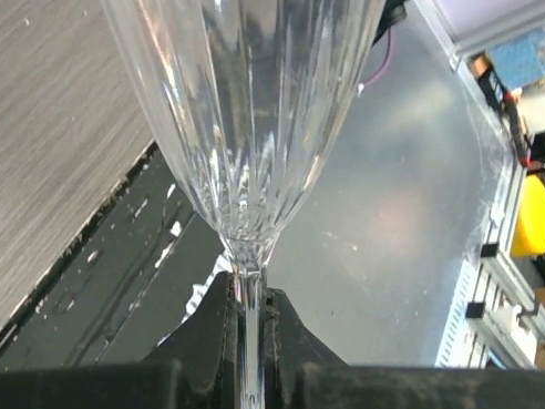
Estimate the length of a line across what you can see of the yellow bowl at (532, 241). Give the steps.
Physical span ~ 34.8 cm
Edge pixels: (529, 256), (543, 183)
Span in the image = sqrt((543 - 529)**2 + (256 - 183)**2) = 74 px
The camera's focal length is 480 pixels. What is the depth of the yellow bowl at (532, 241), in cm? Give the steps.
Distance = focal length * physical span / span in the image = 480 * 34.8 / 74 = 225.7 cm
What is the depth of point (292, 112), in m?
0.087
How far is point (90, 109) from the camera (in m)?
0.383
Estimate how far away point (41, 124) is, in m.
0.357
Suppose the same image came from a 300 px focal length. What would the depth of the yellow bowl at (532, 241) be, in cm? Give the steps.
Distance = focal length * physical span / span in the image = 300 * 34.8 / 74 = 141.1 cm
